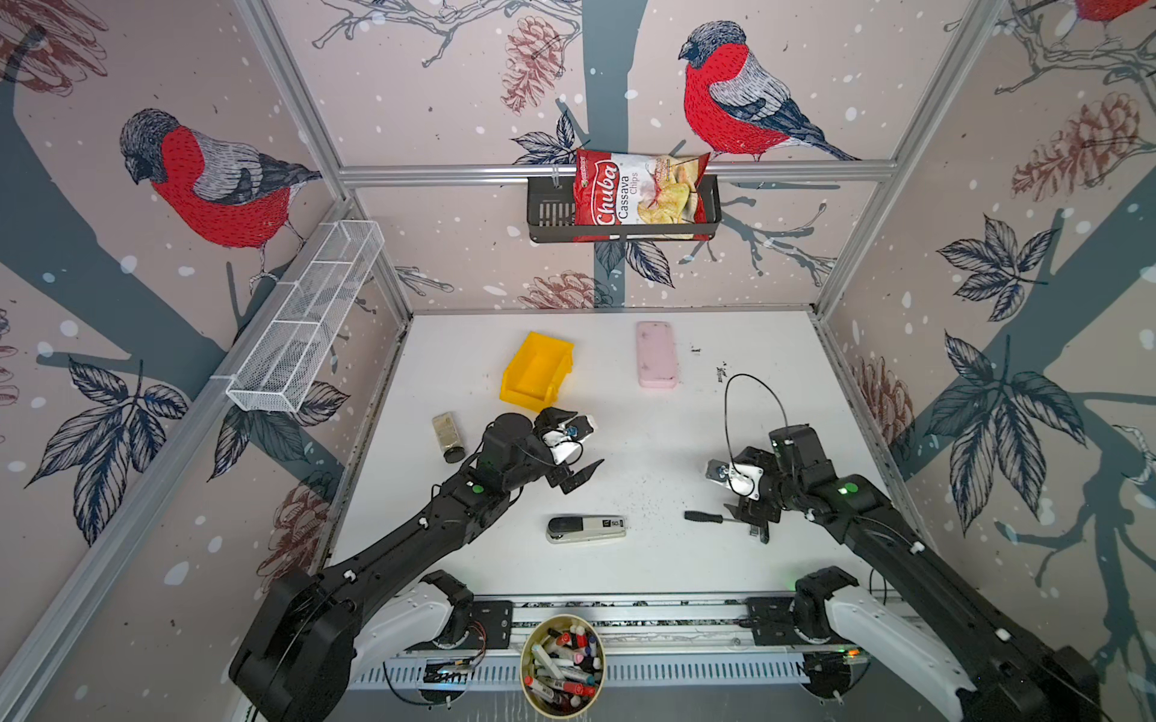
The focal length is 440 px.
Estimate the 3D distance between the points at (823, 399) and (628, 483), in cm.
52.2
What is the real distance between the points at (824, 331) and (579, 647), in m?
1.026
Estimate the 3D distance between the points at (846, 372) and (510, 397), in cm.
87.6
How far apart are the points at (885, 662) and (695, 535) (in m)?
0.343
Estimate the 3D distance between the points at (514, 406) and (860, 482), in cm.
69.4
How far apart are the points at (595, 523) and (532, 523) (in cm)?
13.4
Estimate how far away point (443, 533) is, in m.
0.535
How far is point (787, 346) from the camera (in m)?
1.158
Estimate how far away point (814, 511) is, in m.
0.579
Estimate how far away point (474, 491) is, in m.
0.610
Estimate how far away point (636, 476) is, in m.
0.921
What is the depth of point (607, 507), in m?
0.882
